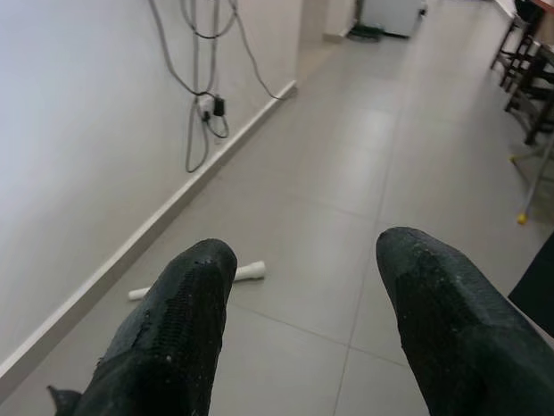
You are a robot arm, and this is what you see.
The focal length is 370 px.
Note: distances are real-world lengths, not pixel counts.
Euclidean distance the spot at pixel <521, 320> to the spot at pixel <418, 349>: 2 centimeters
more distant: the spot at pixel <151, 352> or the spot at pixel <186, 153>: the spot at pixel <186, 153>
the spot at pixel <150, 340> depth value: 6 centimeters
